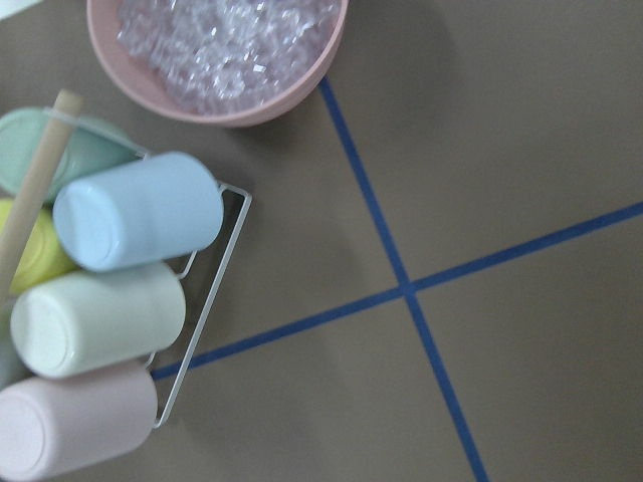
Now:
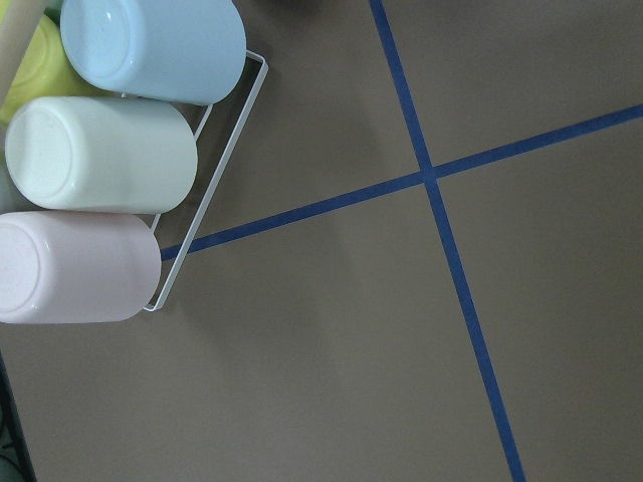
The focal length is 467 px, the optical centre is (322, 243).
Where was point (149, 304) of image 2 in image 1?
[155, 419]
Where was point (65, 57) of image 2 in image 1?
[59, 245]
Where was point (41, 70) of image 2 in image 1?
[42, 257]
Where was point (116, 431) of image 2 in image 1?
out of view
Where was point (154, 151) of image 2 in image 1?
[142, 312]
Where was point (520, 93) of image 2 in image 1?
[486, 209]
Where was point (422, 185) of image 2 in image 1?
[402, 298]
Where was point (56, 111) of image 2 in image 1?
[51, 299]
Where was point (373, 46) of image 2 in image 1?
[346, 172]
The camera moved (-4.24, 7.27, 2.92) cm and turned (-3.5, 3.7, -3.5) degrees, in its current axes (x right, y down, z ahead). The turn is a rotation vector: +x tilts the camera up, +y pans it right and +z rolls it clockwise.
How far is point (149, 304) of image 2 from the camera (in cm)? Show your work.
In image 1: (155, 419)
Lens distortion: small
With the camera's turn undone = (155, 419) rotated by (3.5, -3.7, 3.5) degrees = (114, 380)
Shift in y = 380 - 304 = 76 px
Pixels from centre = 380 - 243 = 137 px
Depth = (focal length · move down - pixels from centre · move ahead) / shift = (467 · 7.27 - 137 · 2.92) / 76 = (3395.09 - 400.04) / 76 = 2995.05 / 76 = 39.4 cm
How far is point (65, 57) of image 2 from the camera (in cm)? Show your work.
In image 1: (59, 245)
Lens distortion: small
With the camera's turn undone = (59, 245) rotated by (3.5, -3.7, 3.5) degrees = (18, 198)
Shift in y = 198 - 57 = 141 px
Pixels from centre = 198 - 243 = -45 px
Depth = (focal length · move down - pixels from centre · move ahead) / shift = (467 · 7.27 - (-45) · 2.92) / 141 = (3395.09 - (-131.4)) / 141 = 3526.49 / 141 = 25.0 cm
